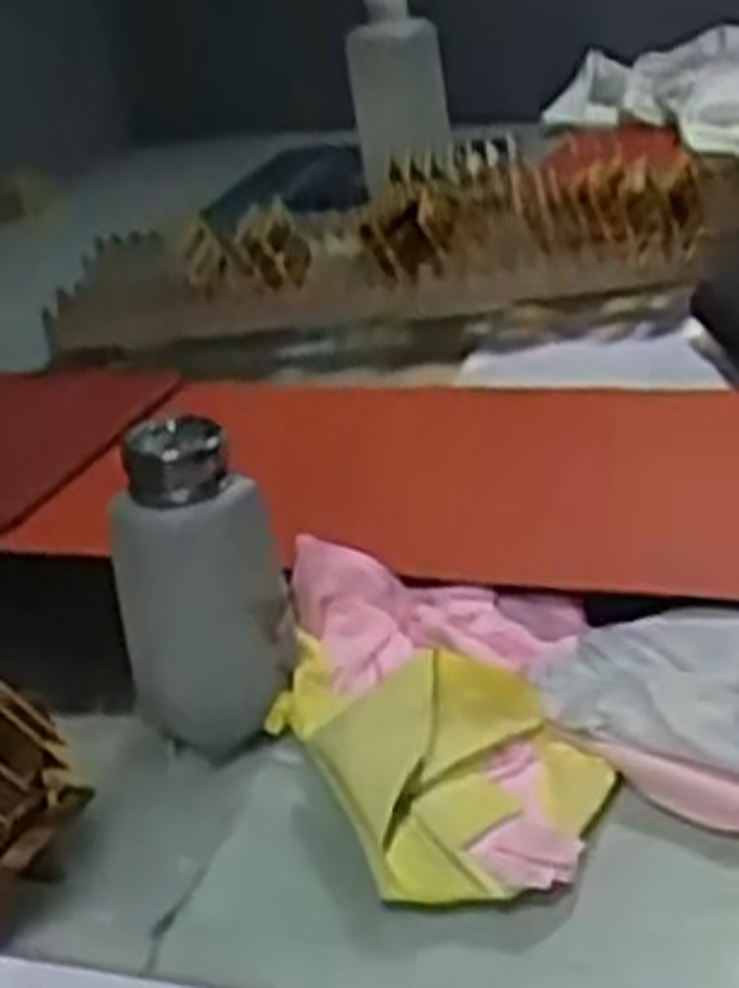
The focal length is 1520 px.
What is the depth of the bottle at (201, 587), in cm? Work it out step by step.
Edge pixels: (167, 417), (228, 756)
Physical span ≈ 13.5 cm
Span in the image = sqrt((228 - 167)^2 + (756 - 417)^2) = 344 px
Distance = focal length * physical span / span in the image = 1520 * 13.5 / 344 = 59.7 cm
